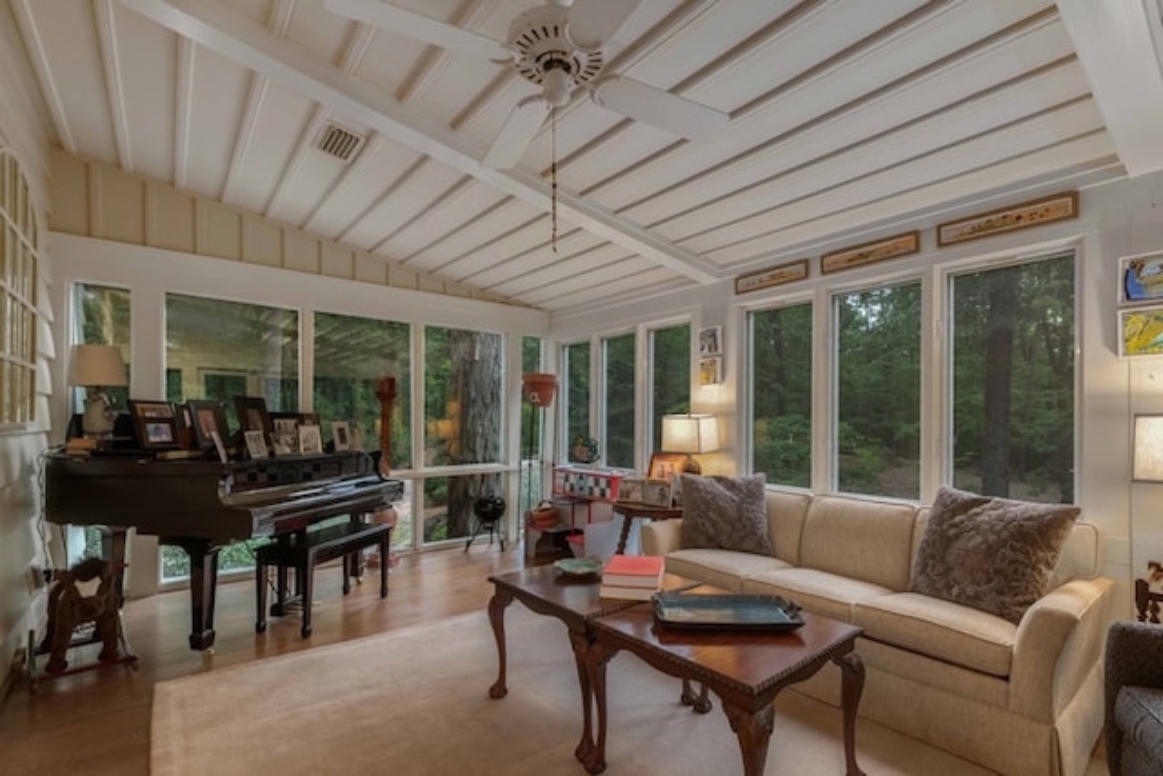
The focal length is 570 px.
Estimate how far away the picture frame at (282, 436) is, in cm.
383.4
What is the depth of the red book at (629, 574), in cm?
234.5
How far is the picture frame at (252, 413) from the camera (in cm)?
365.4
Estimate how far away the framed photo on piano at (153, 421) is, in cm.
321.3
